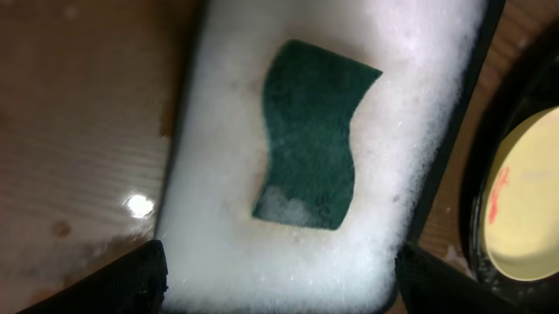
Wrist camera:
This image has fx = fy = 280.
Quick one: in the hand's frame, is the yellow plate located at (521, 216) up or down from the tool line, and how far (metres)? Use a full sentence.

The TCP, moving up or down in the tool frame to center on the yellow plate located at (521, 216), needs to go 0.114 metres down.

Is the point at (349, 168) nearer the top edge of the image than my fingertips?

Yes.

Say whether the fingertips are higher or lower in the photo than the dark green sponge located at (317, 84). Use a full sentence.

In the photo, the fingertips appear lower than the dark green sponge located at (317, 84).

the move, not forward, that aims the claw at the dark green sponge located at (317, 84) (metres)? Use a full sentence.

The lateral and vertical move bringing the gripper in line with the dark green sponge is 0.023 metres right and 0.035 metres up.

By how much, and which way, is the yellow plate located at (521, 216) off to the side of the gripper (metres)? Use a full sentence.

The horizontal offset in the image from the tool tip to the yellow plate is 0.252 metres right.

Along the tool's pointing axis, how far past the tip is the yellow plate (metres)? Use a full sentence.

Ignoring sideways offset, the yellow plate is ahead of the fingertips along the tool axis by 0.168 metres.

